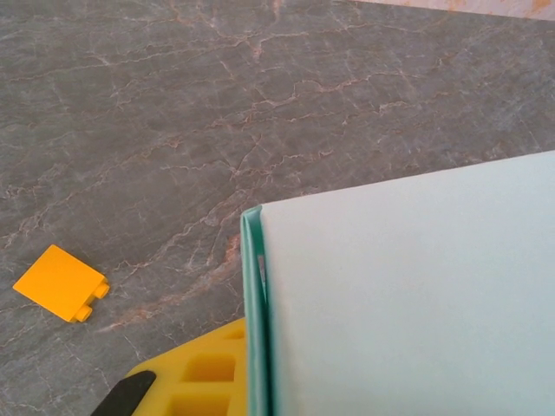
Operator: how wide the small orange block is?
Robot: 41 mm
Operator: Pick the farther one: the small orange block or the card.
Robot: the small orange block
